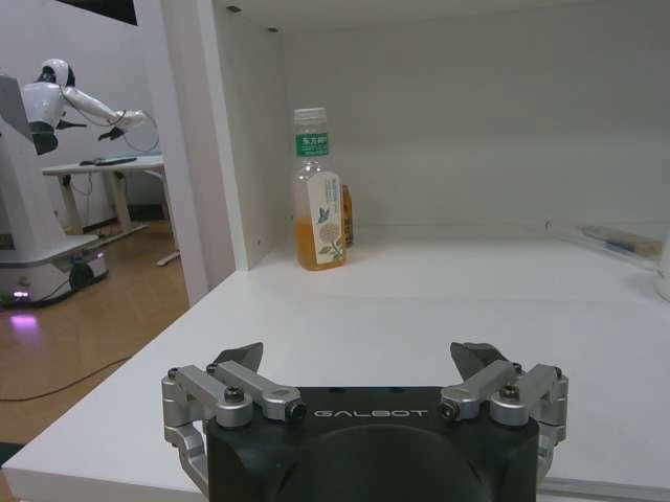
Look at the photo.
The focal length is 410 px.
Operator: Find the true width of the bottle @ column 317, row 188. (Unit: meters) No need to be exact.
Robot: 0.06 m
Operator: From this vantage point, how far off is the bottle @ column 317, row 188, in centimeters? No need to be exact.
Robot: 51 cm
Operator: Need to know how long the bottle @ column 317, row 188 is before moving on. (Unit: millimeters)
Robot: 200 mm
